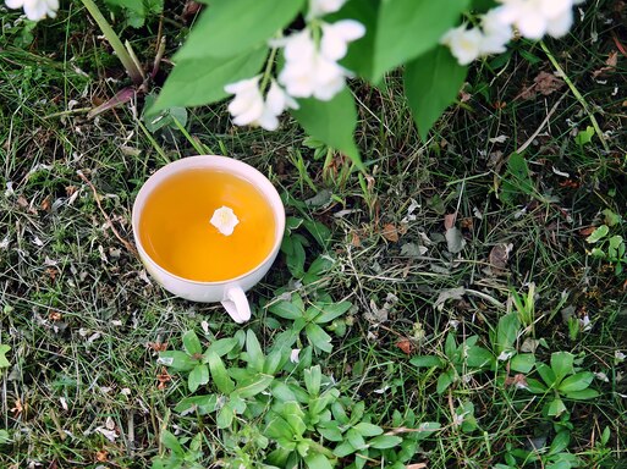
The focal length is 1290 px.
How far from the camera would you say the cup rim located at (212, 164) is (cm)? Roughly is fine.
84 cm
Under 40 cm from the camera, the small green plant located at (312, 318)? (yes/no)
no
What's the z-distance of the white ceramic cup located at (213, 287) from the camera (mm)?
800 mm
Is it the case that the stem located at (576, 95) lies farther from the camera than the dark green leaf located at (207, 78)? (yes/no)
yes
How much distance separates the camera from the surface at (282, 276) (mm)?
870 mm
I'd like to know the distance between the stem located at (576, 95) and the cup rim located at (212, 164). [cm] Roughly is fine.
26 cm
